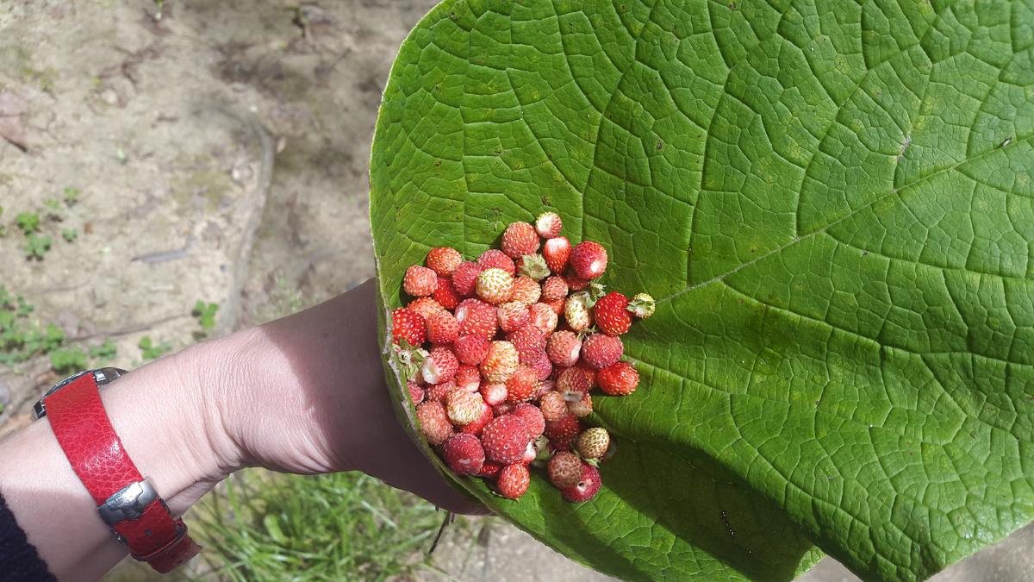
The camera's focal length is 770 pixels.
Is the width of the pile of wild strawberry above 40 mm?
yes
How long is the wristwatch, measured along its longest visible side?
66 mm
